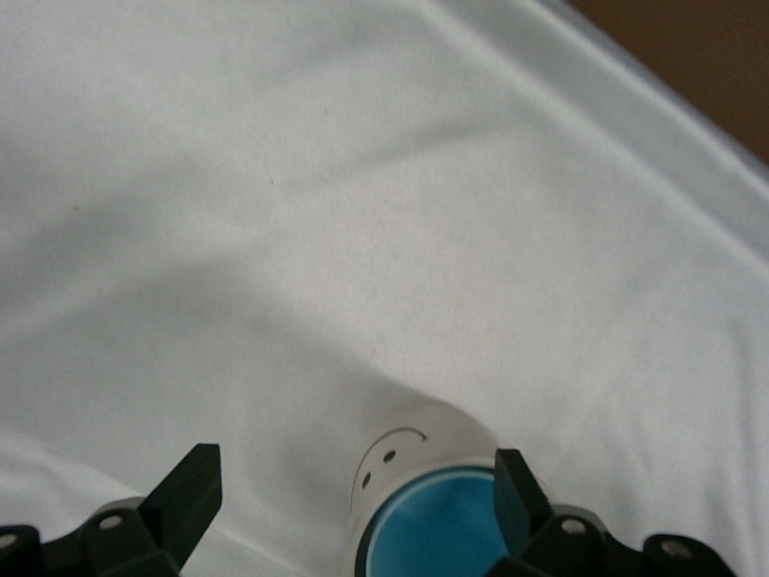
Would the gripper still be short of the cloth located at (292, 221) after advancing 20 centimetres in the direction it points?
Nope
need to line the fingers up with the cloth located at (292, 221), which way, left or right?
Left
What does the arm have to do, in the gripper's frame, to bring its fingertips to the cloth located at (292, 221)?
Left 4.2 centimetres, up 9.3 centimetres, forward 9.6 centimetres
